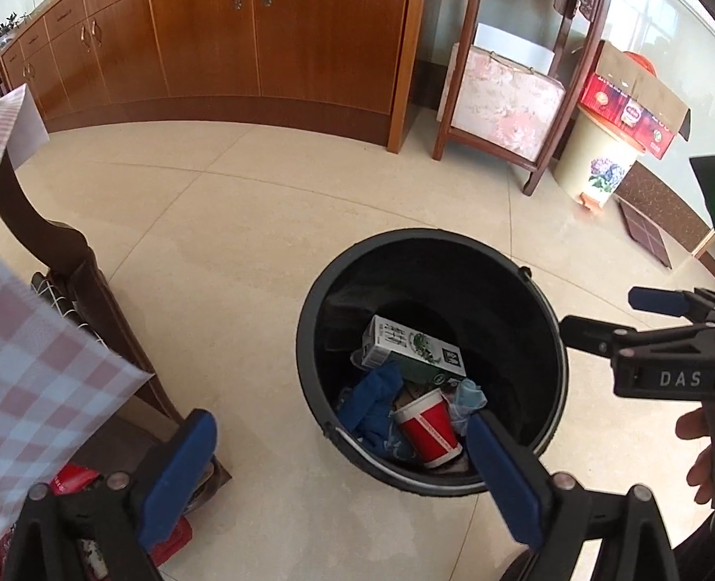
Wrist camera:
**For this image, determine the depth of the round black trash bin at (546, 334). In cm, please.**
26.9 centimeters or so.

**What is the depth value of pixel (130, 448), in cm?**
I'd say 18.8 centimeters.

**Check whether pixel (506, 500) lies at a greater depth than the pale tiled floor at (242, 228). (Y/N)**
N.

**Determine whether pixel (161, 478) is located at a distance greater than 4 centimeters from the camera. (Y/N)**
Y.

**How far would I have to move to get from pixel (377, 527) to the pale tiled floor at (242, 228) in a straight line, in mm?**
About 585 millimeters.

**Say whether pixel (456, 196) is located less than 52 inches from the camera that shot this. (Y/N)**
Y.

